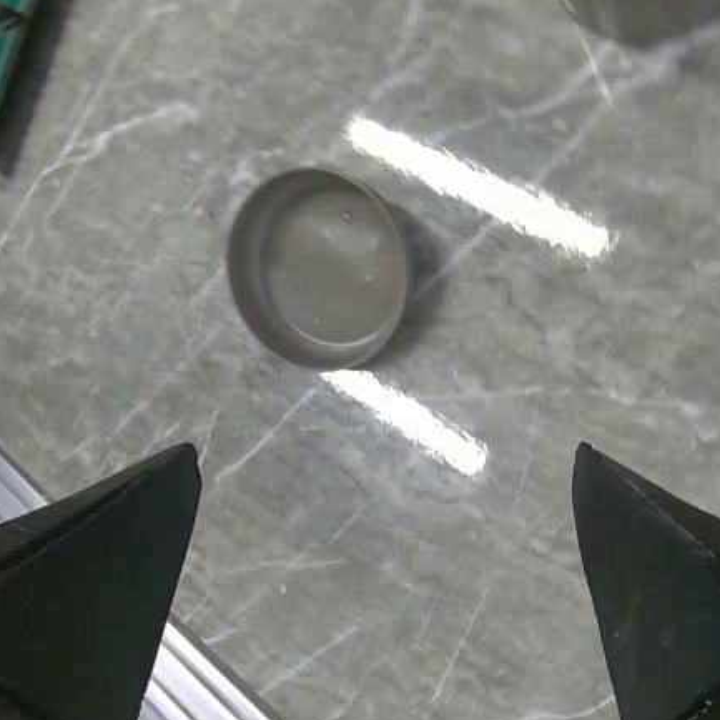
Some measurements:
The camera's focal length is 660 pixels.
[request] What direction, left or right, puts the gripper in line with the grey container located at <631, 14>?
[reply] right
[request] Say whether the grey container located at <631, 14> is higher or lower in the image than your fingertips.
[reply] higher
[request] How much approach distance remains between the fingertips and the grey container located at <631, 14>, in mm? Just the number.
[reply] 255
